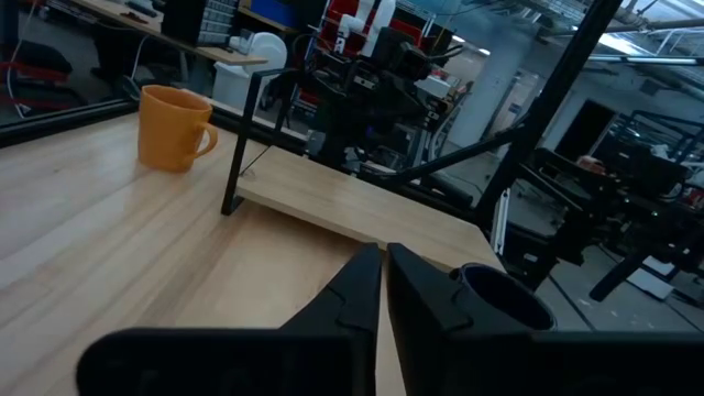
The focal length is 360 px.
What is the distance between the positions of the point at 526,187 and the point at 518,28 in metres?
4.283

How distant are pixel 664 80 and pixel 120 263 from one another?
582.3 cm

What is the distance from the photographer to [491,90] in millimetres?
4512

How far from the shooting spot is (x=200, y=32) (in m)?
1.881

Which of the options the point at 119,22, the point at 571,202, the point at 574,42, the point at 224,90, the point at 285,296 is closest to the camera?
the point at 285,296

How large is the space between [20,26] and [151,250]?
351.4 centimetres

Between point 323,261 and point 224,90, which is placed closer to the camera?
point 323,261

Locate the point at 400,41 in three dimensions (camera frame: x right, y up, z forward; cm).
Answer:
(7.9, 27.1, 60.0)

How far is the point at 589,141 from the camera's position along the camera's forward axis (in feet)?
14.724

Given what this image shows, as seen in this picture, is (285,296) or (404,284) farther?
(285,296)

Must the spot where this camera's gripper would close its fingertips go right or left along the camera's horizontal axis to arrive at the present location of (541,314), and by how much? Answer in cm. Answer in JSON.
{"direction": "right", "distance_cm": 17.9}

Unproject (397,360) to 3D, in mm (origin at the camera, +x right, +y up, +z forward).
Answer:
(42, -153, 341)

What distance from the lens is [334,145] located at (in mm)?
718

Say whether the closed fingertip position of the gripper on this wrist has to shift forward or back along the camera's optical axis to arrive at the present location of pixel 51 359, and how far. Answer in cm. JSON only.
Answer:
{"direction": "forward", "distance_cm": 11.4}

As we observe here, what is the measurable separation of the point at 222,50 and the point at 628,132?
467.2 cm

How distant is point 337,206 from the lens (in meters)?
0.502

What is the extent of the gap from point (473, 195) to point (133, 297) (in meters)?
0.769

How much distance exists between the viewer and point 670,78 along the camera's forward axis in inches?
167.08

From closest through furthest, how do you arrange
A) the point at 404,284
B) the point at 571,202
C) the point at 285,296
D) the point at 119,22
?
the point at 404,284 < the point at 285,296 < the point at 571,202 < the point at 119,22

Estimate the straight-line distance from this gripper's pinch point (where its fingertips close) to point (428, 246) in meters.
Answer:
0.402

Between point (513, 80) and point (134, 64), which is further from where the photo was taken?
point (513, 80)

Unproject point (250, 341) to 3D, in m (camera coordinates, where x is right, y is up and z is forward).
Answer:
(-0.010, -0.014, 0.034)

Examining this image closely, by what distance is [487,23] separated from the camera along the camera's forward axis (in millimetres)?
4331

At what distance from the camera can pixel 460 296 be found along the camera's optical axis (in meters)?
0.071

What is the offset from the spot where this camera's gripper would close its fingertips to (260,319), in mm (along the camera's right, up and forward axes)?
(-95, -87, 209)

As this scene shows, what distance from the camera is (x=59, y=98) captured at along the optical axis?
7.744 feet

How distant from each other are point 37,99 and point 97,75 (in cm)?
72.3
